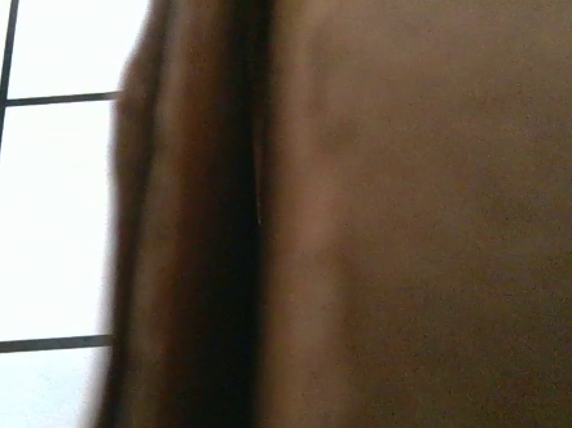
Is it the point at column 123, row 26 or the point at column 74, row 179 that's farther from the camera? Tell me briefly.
The point at column 123, row 26 is further away.
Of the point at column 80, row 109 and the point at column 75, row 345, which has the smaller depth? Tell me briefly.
The point at column 75, row 345 is the nearer one.
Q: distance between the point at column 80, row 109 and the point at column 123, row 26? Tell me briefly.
Roughly 4.5 cm in a straight line.
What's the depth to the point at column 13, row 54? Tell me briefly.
I'd say 21.4 cm.
